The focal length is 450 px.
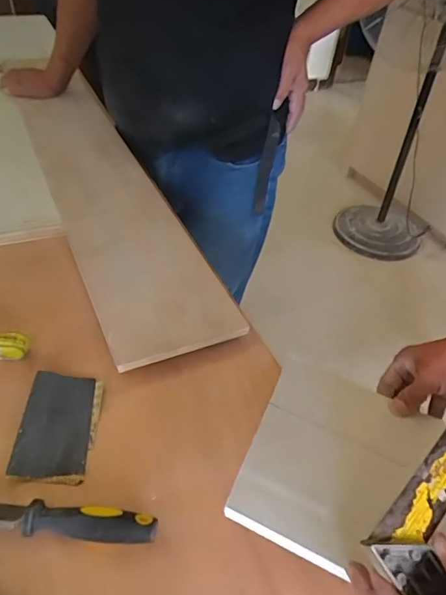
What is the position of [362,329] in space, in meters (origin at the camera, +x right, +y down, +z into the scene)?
(0.635, 0.144, 2.038)

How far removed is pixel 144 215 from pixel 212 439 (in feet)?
1.293

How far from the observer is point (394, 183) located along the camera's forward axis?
207.5 centimetres

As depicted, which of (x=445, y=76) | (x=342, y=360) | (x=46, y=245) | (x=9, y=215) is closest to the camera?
(x=46, y=245)

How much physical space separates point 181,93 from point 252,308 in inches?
46.37

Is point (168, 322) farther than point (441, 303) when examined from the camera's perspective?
No

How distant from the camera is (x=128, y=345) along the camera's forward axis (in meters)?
0.524

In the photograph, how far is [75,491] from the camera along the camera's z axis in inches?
16.83

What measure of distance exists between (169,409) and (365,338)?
5.482 ft

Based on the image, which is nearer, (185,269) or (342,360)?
(185,269)

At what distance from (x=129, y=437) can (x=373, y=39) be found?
2.048 metres

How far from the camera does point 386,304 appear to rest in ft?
6.804

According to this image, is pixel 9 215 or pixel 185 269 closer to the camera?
pixel 185 269

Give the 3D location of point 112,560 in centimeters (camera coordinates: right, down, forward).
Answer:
(-9.6, 22.8, 38.5)

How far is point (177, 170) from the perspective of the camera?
862 mm

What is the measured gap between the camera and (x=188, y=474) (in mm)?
462

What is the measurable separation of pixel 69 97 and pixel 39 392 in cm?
81.9

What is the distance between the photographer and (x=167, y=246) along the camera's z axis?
65.4cm

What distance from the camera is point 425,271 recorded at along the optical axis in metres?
2.092

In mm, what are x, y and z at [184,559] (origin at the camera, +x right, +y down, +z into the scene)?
(-34, 232, 395)

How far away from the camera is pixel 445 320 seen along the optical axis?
2.052 meters

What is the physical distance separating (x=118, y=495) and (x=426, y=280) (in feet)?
6.469

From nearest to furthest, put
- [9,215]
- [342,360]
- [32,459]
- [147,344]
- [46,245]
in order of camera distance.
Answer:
1. [32,459]
2. [147,344]
3. [46,245]
4. [9,215]
5. [342,360]
